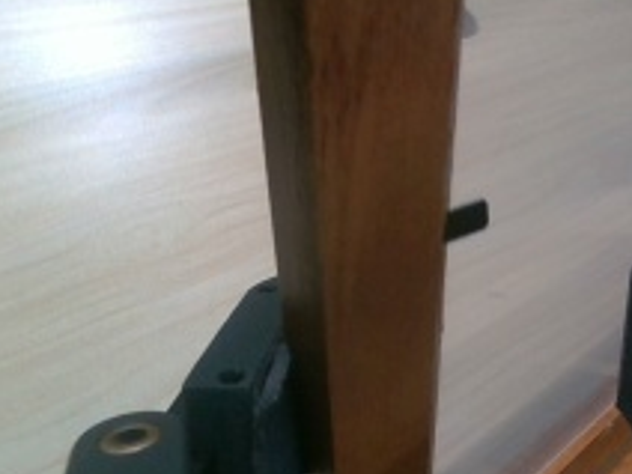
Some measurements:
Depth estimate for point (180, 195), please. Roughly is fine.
I'd say 26cm.
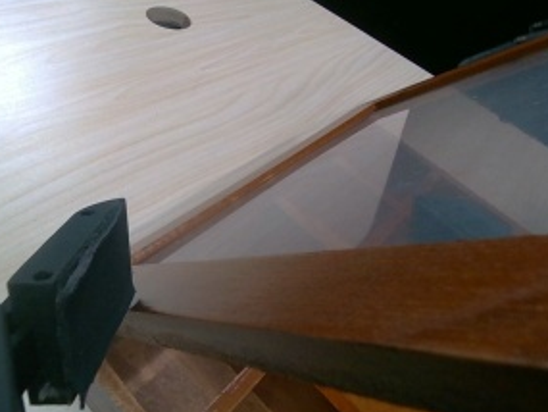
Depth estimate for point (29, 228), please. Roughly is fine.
I'd say 23cm.
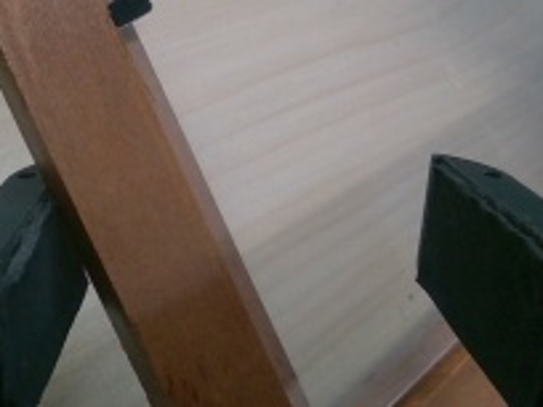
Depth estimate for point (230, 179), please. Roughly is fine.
I'd say 17cm.
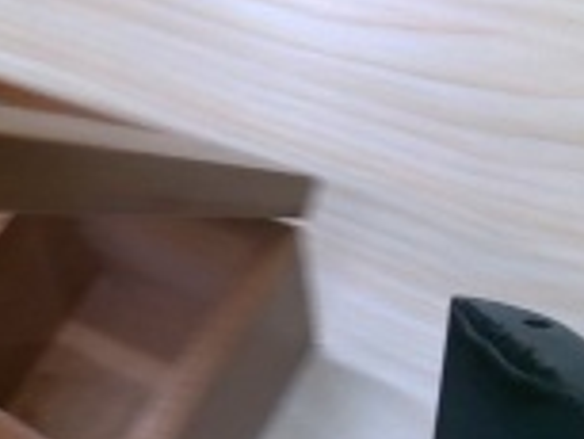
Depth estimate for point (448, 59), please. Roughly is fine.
I'd say 26cm.
